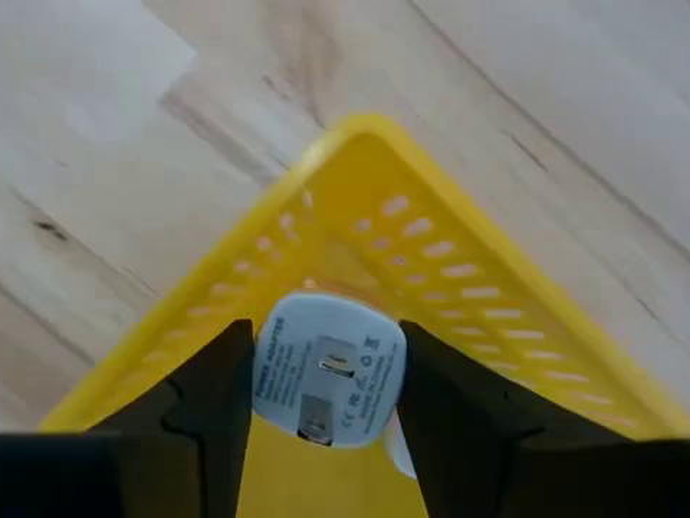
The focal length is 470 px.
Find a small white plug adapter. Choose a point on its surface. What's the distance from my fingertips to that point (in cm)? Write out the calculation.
Where the fingertips would meet: pixel (325, 341), depth: about 10.9 cm
Small white plug adapter: pixel (331, 377), depth: about 9.2 cm
Ahead = object depth - fingertip depth = 9.2 - 10.9 = -1.7 cm
Right of the fingertips: about 0.0 cm
Down from the fingertips: about 0.4 cm
Total distance = sqrt(ahead^2 + right^2 + down^2) = sqrt((-1.7)^2 + 0.0^2 + 0.4^2) = 1.7 cm
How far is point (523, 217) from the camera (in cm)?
14.7
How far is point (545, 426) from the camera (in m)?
0.061
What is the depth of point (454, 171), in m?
0.147
